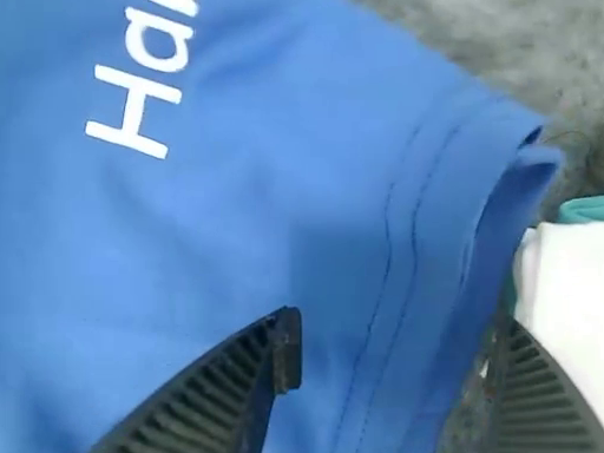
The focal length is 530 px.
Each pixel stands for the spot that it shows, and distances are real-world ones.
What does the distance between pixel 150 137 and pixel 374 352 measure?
0.260 feet

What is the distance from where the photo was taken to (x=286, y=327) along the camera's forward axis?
0.400 feet

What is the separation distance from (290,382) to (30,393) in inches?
2.90

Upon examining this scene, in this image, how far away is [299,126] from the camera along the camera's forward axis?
135 mm

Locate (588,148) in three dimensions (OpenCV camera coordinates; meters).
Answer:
(0.081, -0.022, 0.147)

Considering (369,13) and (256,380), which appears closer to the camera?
(256,380)

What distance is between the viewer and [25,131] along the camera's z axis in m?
0.14

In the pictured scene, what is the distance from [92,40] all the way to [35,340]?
3.05 inches

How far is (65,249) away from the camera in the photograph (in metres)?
0.14

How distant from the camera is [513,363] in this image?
10.5 centimetres

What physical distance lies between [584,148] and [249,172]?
0.09 meters

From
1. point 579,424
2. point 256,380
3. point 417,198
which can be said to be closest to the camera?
point 579,424

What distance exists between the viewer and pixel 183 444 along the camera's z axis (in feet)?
0.29

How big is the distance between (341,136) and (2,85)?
8.3 centimetres

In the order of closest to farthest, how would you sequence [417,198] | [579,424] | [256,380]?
[579,424] < [256,380] < [417,198]

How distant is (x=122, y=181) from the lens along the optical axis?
5.49 inches

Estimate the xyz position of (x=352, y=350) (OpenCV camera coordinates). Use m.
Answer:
(0.013, 0.033, 0.139)

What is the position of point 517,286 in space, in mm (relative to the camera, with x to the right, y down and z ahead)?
(52, 14, 125)

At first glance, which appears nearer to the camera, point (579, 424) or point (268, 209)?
point (579, 424)

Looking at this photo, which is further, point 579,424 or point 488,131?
point 488,131

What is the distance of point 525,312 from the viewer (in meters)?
0.12

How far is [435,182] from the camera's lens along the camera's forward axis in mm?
126

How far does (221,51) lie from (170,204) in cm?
4.0
